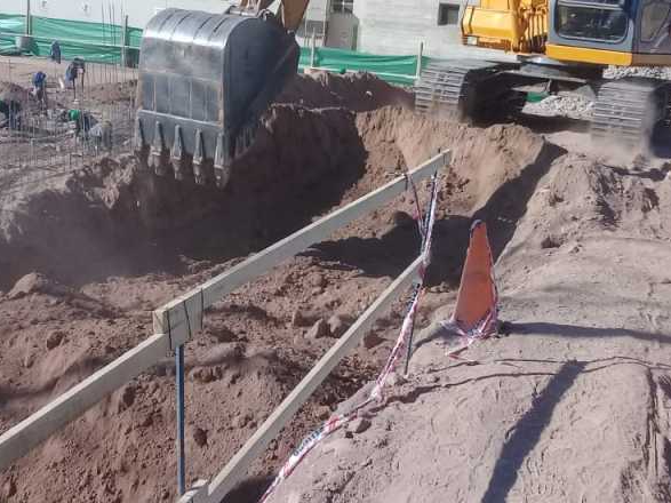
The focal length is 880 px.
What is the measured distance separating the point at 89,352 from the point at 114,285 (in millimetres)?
2254

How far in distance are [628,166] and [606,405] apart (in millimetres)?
6945

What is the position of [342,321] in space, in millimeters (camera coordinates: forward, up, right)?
(7656, -614, 60)

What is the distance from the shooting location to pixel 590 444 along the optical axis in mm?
4533

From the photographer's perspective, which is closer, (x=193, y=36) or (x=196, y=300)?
(x=196, y=300)

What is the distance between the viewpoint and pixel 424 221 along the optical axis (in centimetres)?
1009

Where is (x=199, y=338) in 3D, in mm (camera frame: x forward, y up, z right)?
(6860, -684, -1064)

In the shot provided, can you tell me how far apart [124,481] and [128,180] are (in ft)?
15.8

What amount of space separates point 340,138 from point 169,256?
375cm

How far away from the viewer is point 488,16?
12.8 m

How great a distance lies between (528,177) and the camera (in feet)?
35.1

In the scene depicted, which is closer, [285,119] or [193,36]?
[193,36]

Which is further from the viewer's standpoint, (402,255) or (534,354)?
(402,255)

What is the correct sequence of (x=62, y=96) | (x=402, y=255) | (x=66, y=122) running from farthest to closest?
1. (x=62, y=96)
2. (x=66, y=122)
3. (x=402, y=255)

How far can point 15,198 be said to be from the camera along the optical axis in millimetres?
9000

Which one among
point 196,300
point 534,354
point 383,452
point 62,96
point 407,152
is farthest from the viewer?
point 62,96

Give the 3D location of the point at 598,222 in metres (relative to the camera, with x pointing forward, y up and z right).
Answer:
(9.09, 0.30, 2.73)

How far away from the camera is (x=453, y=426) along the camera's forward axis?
4.74 m

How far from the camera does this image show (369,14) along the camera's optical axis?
3228 cm

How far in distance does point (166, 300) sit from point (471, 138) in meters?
5.11

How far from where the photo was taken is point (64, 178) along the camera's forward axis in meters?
9.55

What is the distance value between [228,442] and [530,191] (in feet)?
19.5

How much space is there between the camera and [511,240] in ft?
30.9
